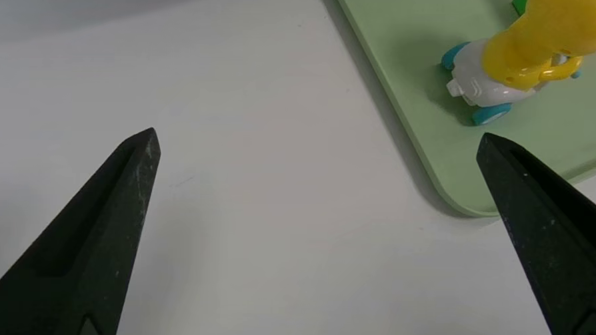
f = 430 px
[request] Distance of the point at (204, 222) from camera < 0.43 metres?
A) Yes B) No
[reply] A) Yes
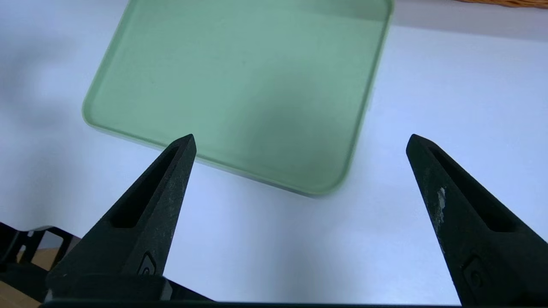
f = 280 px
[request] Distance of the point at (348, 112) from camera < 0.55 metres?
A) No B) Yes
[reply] B) Yes
